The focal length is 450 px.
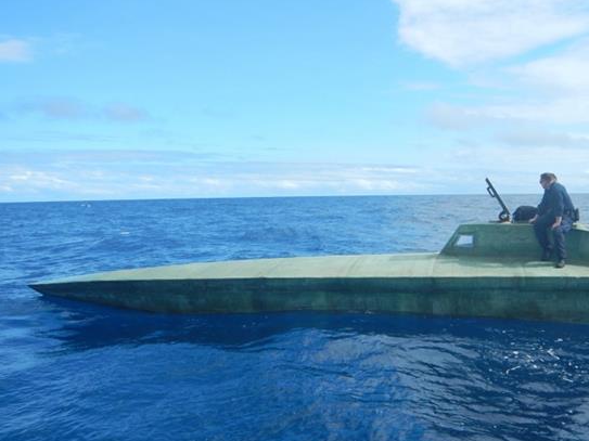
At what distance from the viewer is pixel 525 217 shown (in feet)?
48.7

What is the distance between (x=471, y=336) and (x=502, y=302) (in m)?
1.77

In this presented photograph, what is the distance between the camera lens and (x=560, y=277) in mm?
12578

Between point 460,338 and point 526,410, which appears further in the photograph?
point 460,338

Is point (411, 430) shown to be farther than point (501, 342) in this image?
No

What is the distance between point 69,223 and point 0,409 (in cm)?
7003

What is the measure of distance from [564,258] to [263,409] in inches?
414

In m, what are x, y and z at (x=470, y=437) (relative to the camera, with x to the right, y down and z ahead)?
(3.15, 3.89, 7.65)

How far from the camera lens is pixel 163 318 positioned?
1663 cm

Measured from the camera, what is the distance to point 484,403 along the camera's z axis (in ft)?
28.8

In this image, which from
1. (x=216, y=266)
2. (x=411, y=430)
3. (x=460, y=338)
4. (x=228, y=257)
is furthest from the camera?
(x=228, y=257)

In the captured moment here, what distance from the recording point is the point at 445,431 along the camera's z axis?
7892 millimetres

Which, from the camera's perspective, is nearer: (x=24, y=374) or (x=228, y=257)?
(x=24, y=374)

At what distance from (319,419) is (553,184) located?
33.0 ft

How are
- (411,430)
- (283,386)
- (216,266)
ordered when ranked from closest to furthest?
(411,430), (283,386), (216,266)

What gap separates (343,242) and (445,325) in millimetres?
24178

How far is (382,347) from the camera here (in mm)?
12193

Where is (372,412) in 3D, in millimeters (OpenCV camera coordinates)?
(1578, 3854, 8797)

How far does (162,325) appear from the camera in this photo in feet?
51.6

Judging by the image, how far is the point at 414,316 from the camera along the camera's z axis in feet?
46.8

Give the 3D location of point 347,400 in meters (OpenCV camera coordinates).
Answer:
(1.15, 3.83, 9.38)

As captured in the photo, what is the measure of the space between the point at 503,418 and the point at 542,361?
10.4ft

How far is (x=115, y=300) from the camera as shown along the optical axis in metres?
17.5
